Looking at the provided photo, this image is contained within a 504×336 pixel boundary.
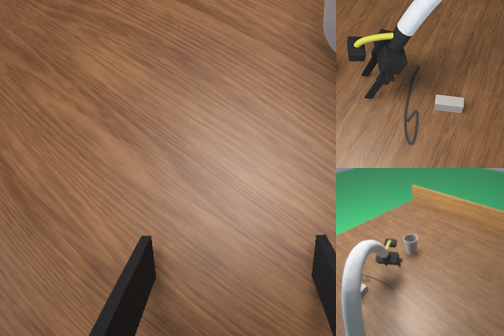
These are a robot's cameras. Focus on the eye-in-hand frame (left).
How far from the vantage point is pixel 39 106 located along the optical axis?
201mm

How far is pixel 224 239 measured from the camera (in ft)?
0.49

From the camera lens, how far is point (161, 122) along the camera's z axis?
0.579 ft

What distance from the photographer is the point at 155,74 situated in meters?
0.19

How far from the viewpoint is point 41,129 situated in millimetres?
195

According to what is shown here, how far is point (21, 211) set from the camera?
0.597 feet

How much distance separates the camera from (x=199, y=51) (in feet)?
0.61

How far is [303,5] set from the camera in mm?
180
